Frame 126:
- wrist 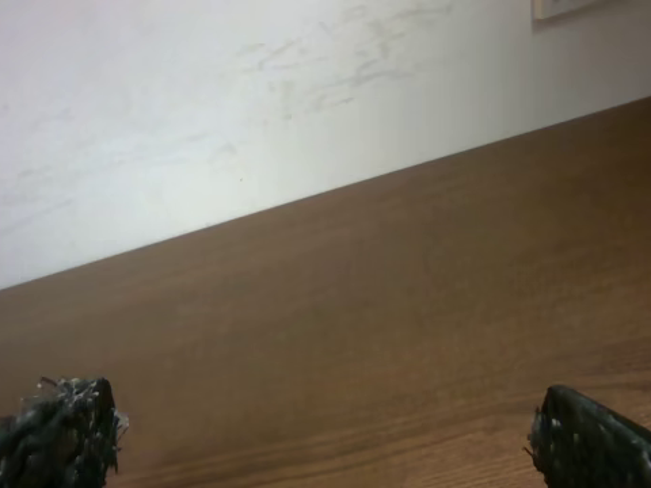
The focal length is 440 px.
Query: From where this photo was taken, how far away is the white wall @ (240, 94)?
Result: 55.8 cm
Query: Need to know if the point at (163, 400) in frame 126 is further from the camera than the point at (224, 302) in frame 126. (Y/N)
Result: N
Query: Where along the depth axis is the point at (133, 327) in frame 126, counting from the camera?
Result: 46.7 cm
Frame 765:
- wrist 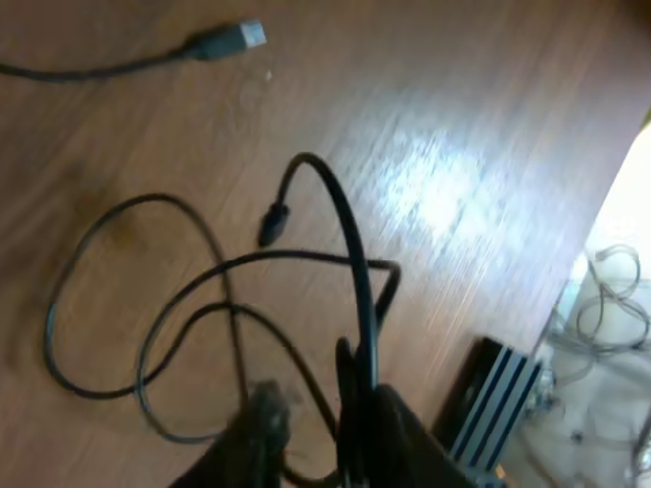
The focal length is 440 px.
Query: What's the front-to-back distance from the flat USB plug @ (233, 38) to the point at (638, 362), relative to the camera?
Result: 115.2 cm
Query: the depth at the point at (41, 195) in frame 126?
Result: 59.8 cm
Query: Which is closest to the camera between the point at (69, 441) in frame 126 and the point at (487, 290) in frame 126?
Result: the point at (69, 441) in frame 126
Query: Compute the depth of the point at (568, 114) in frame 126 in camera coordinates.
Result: 60.5 cm
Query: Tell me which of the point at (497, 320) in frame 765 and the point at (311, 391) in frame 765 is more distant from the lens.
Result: the point at (497, 320) in frame 765
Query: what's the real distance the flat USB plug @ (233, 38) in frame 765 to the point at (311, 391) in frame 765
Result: 23.6 cm
